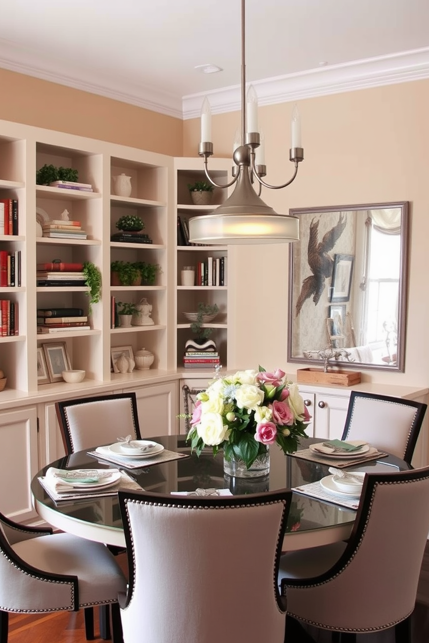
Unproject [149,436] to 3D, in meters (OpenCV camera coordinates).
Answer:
(-0.44, 0.78, 4.48)

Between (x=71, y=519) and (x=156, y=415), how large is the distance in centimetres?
237

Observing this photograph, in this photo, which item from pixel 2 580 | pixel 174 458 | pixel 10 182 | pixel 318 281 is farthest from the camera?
pixel 318 281

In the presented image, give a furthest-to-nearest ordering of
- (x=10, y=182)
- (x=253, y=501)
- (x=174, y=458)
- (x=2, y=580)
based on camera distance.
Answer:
(x=10, y=182), (x=174, y=458), (x=2, y=580), (x=253, y=501)

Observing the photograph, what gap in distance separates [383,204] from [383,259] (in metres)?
0.34

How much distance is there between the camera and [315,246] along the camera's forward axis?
14.7 ft

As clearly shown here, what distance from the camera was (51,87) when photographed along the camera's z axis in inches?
166

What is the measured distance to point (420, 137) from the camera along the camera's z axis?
4053 millimetres

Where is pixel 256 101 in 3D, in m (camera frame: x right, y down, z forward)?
(0.15, -0.77, 2.36)

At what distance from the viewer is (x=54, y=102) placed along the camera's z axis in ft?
13.9

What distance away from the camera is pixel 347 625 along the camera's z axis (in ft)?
7.08

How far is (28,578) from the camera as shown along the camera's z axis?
7.23 feet

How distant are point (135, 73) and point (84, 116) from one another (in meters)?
0.44

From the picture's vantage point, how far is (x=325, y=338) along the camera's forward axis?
446 centimetres

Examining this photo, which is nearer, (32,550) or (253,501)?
(253,501)

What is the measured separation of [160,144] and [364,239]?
5.65 feet

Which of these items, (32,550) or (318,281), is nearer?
(32,550)

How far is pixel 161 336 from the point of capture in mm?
4810

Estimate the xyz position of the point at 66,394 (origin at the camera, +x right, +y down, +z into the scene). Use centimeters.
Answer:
(-87, 43, 390)

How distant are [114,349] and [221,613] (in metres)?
3.02

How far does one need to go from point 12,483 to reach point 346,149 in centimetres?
290

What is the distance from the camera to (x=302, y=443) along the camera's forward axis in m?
3.10
